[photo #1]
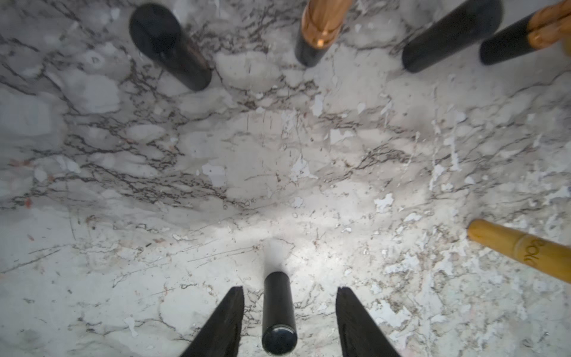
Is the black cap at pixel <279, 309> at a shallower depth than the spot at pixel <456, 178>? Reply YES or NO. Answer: YES
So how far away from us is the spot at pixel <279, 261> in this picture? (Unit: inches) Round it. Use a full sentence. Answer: The distance from the camera to the spot at pixel <279, 261> comes out to 6 in.
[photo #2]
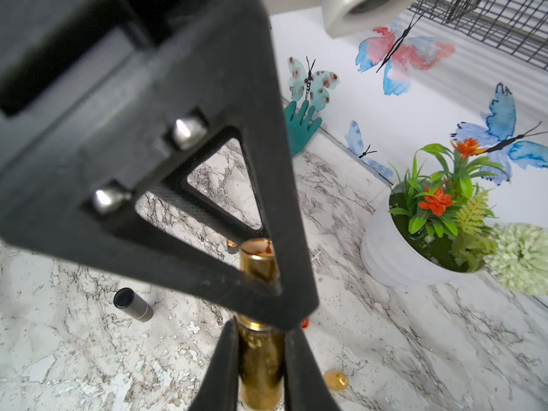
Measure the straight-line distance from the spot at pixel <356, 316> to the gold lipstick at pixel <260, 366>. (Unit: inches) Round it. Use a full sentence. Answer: The direct distance between the spot at pixel <356, 316> and the gold lipstick at pixel <260, 366> works out to 12 in.
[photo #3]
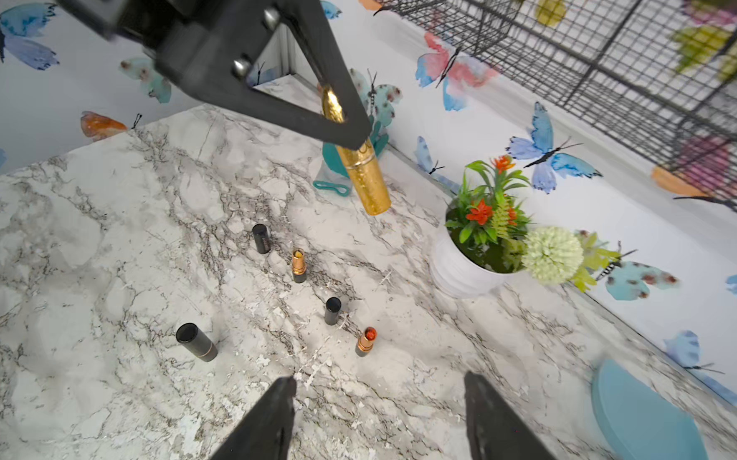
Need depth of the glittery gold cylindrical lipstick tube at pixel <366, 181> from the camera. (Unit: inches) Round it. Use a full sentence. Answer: The distance from the camera to the glittery gold cylindrical lipstick tube at pixel <366, 181> comes out to 6 in.
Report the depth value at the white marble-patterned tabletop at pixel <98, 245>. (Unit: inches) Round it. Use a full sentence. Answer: The range from the camera to the white marble-patterned tabletop at pixel <98, 245> is 15 in.
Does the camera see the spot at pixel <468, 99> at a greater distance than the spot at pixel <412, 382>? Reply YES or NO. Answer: YES
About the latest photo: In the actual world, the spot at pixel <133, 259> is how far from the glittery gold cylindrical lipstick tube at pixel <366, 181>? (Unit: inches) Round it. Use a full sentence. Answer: The direct distance between the spot at pixel <133, 259> and the glittery gold cylindrical lipstick tube at pixel <366, 181> works out to 16 in.
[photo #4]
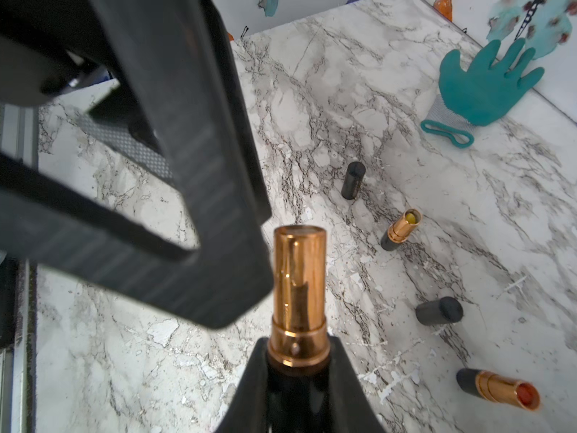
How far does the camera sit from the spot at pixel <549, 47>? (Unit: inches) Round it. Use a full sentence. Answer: The camera is separated from the spot at pixel <549, 47> by 14 in.
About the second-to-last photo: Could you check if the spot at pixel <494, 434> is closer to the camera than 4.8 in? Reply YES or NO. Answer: YES
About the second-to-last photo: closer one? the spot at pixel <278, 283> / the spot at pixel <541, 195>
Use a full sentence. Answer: In the comparison between the spot at pixel <278, 283> and the spot at pixel <541, 195>, the closer to the camera is the spot at pixel <278, 283>.
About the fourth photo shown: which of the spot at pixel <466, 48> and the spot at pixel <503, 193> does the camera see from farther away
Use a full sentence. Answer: When the spot at pixel <466, 48> and the spot at pixel <503, 193> are compared by camera distance, the farther is the spot at pixel <466, 48>.
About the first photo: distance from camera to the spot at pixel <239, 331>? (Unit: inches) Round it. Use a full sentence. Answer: The range from the camera to the spot at pixel <239, 331> is 3 in.
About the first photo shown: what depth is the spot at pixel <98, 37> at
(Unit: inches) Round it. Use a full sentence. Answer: Along the camera's viewing axis, the spot at pixel <98, 37> is 5 in out.
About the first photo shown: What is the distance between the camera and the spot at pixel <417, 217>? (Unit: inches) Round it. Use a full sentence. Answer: Seen from the camera, the spot at pixel <417, 217> lies at a depth of 6 in.
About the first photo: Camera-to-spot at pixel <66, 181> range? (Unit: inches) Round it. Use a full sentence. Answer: The distance between the lens and the spot at pixel <66, 181> is 5 in.
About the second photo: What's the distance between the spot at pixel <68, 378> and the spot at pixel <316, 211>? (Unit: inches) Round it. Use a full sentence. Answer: Going straight from the spot at pixel <68, 378> to the spot at pixel <316, 211> covers 15 in.
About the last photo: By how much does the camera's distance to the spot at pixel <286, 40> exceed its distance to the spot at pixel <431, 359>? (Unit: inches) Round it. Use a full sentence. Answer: Compared with the spot at pixel <431, 359>, the spot at pixel <286, 40> is farther from the lens by 8 in.
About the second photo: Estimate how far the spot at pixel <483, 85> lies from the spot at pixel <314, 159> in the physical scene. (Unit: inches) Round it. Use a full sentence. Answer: The spot at pixel <314, 159> and the spot at pixel <483, 85> are 11 in apart.
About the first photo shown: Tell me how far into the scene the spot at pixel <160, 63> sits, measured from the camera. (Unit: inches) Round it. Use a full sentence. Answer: The range from the camera to the spot at pixel <160, 63> is 3 in.
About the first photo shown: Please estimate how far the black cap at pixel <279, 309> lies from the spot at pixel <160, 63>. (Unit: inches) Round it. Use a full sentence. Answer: The Euclidean distance from the black cap at pixel <279, 309> to the spot at pixel <160, 63> measures 5 in.
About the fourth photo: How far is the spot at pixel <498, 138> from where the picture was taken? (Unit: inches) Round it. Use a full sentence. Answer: The z-distance from the camera to the spot at pixel <498, 138> is 13 in.
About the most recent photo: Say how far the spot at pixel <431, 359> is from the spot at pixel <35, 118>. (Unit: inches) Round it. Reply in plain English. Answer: Straight-line distance, the spot at pixel <431, 359> to the spot at pixel <35, 118>: 24 in.
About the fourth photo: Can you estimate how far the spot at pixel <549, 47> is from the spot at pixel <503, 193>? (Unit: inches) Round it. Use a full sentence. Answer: A string stretched from the spot at pixel <503, 193> to the spot at pixel <549, 47> would measure 10 in.
